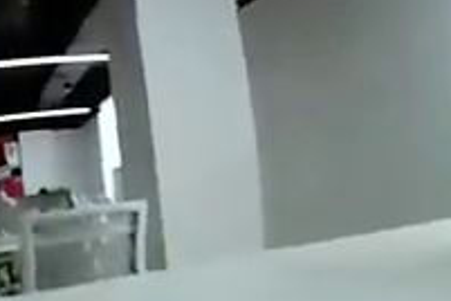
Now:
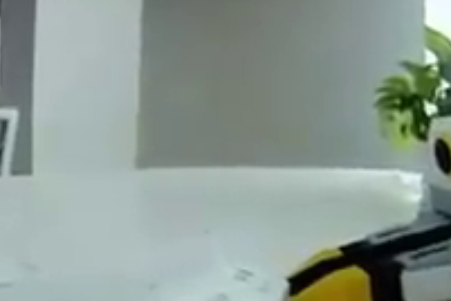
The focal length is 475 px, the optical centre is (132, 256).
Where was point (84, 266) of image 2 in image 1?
out of view
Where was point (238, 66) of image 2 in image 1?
[348, 120]
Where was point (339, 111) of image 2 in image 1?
[449, 152]
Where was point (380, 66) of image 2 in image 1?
out of view
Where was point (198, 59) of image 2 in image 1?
[308, 118]
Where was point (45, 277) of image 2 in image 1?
out of view
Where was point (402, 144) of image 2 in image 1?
out of view
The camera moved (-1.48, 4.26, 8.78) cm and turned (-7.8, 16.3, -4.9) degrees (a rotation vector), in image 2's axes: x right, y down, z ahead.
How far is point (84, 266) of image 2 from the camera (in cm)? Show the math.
Same point in image 1: out of view, so can't triangulate
Depth by eye ≈ 36.1 cm
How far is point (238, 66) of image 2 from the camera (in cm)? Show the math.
Same point in image 1: (348, 120)
Lens distortion: too large to triangulate
Depth by eye ≈ 296.1 cm
